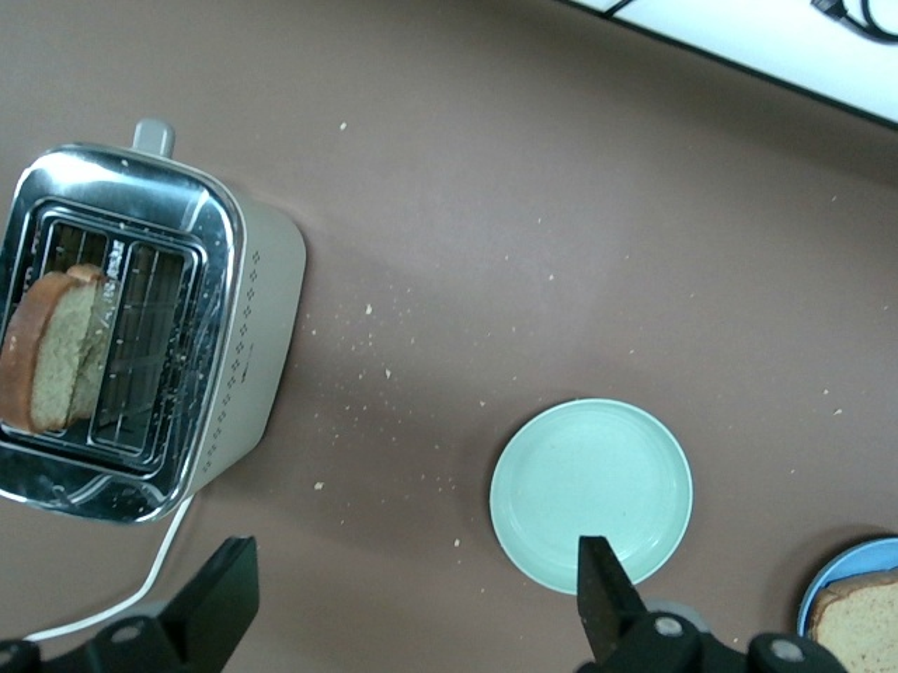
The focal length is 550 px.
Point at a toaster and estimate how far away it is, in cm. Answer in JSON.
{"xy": [204, 260], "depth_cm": 35.2}
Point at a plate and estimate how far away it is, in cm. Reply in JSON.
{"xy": [594, 468], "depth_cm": 54.4}
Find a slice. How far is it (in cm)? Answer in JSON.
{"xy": [856, 610], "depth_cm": 54.2}
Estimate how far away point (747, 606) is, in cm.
56.5
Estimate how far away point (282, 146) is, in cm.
52.2
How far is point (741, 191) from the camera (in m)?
0.53
